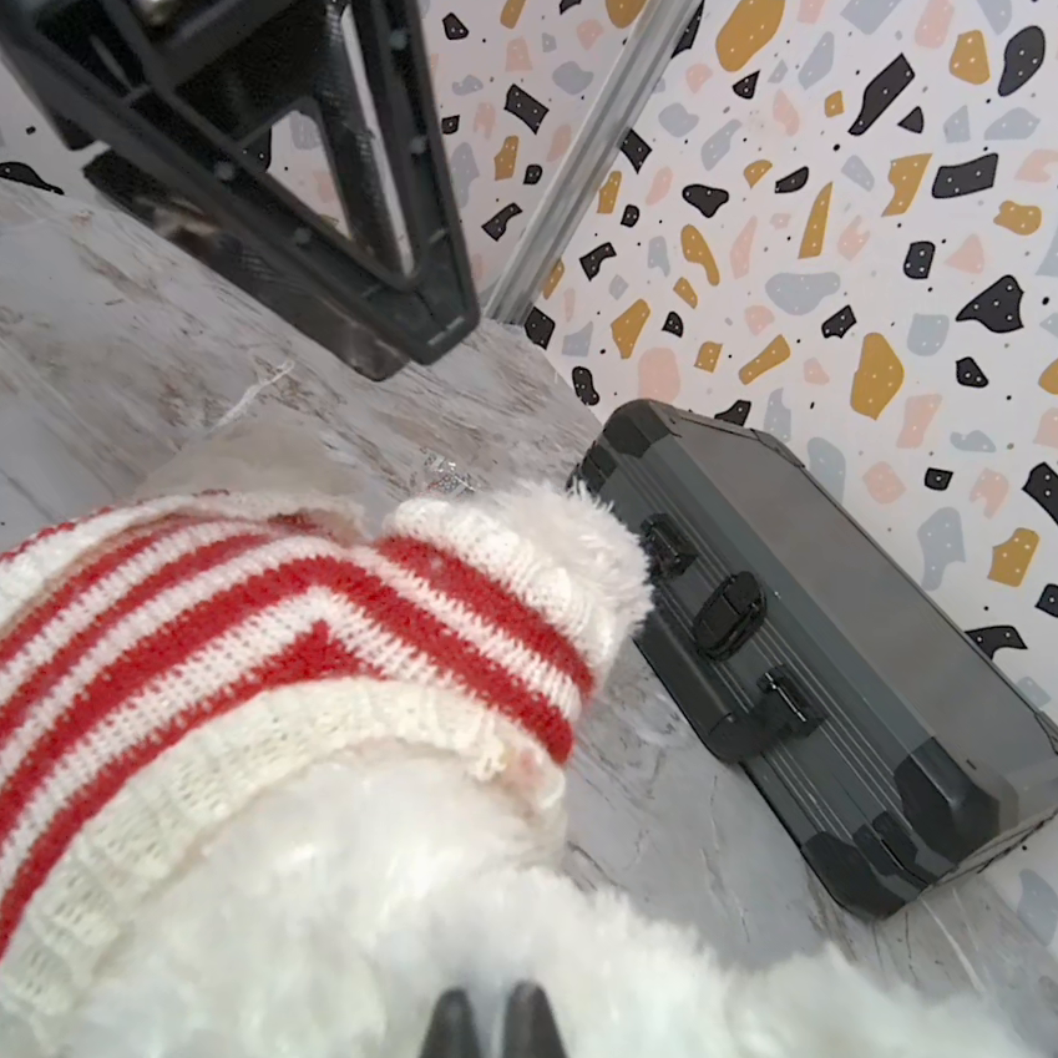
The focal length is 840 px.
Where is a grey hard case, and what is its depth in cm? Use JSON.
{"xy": [831, 658], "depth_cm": 46.2}
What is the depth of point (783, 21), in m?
0.730
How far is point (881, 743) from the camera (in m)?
0.438
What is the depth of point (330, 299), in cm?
15.1
